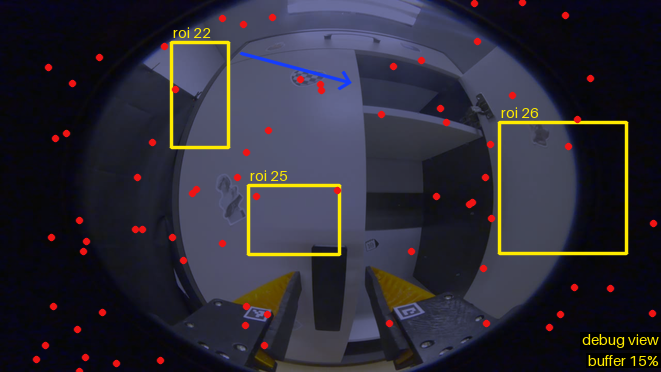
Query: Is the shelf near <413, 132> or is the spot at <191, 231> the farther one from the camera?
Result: the shelf near <413, 132>
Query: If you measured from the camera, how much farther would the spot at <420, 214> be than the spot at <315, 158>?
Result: approx. 27.9 centimeters
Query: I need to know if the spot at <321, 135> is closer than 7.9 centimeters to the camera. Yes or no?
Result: no
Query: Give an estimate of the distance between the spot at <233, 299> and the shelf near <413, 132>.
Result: approx. 44.1 centimeters
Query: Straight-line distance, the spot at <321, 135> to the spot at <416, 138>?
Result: approx. 22.7 centimeters
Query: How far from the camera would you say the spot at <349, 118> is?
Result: approx. 18.0 centimeters
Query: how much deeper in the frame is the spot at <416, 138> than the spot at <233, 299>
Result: approx. 13.6 centimeters
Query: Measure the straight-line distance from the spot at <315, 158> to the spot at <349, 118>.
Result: approx. 7.0 centimeters
